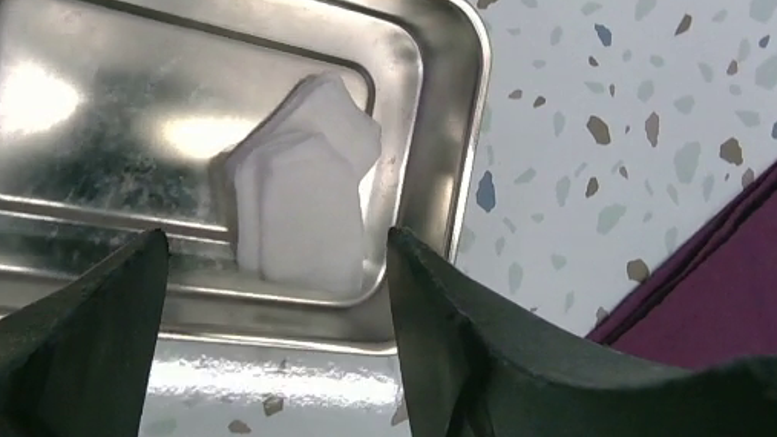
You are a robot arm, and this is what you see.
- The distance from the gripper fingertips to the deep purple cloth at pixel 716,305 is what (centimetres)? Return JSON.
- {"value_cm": 35.6}
